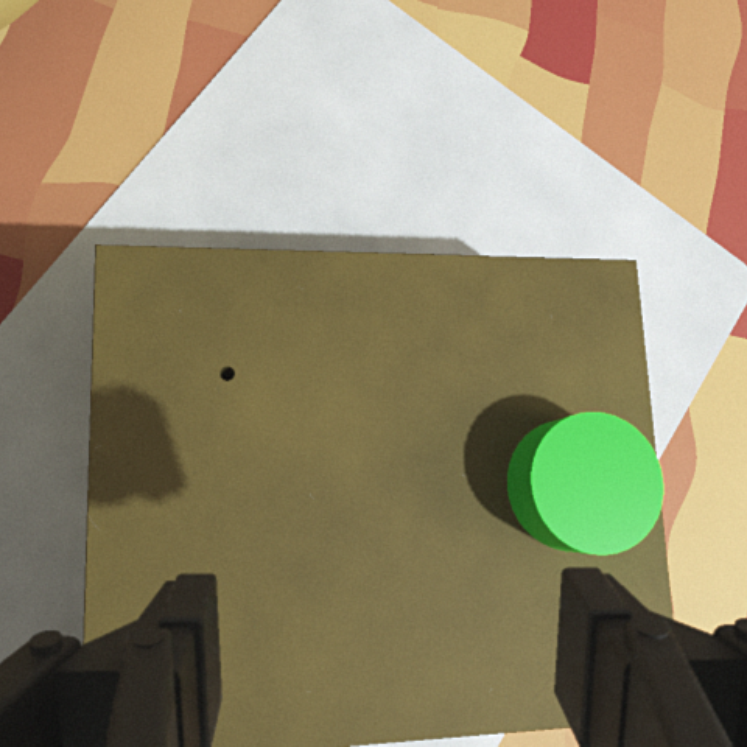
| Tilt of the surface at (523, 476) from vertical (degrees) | 0 |
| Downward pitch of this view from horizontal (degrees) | 74 |
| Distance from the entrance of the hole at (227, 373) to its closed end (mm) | 9 |
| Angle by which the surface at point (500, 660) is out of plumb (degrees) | 90 |
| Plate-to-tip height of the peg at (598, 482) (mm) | 20 |
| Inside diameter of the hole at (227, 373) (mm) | 5 |
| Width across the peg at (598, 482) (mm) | 44 |
